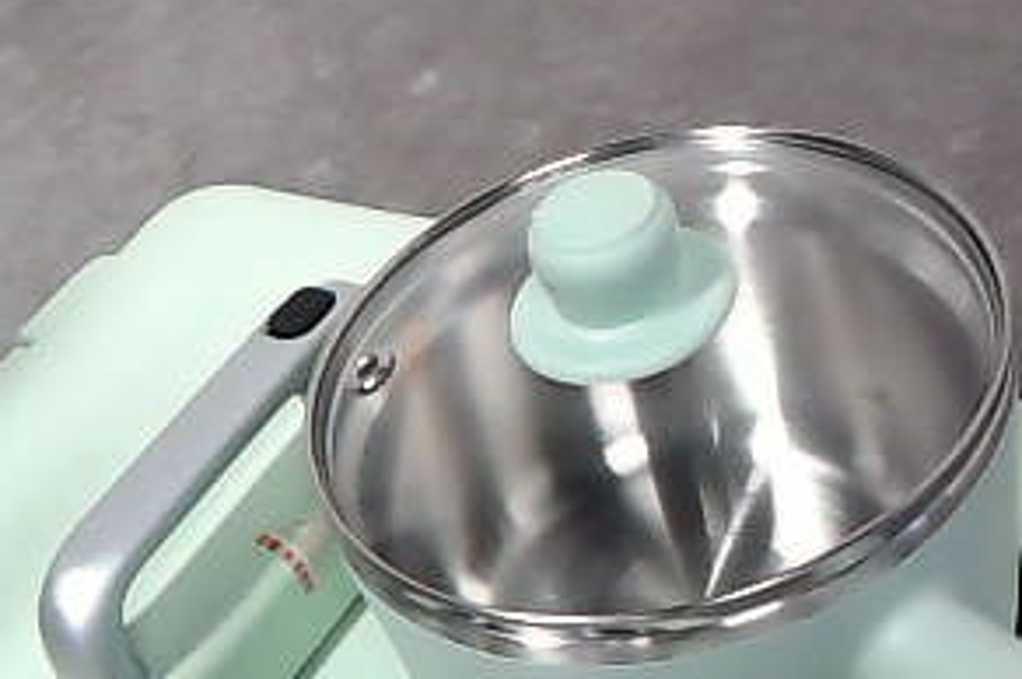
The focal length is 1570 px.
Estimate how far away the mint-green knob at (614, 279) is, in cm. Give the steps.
Actual size: about 4.3 cm
Edge pixels: (529, 262), (728, 303)
Size in the image = sqrt((728 - 529)^2 + (303 - 262)^2) = 203 px
Depth = focal length * actual size / size in the image = 1570 * 4.3 / 203 = 33.3 cm
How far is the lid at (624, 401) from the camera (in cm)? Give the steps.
Actual size: about 15.1 cm
Edge pixels: (327, 494), (1003, 285)
Size in the image = sqrt((1003 - 327)^2 + (494 - 285)^2) = 708 px
Depth = focal length * actual size / size in the image = 1570 * 15.1 / 708 = 33.5 cm
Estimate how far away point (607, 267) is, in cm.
32.2
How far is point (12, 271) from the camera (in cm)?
74.3
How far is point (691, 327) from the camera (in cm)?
32.8
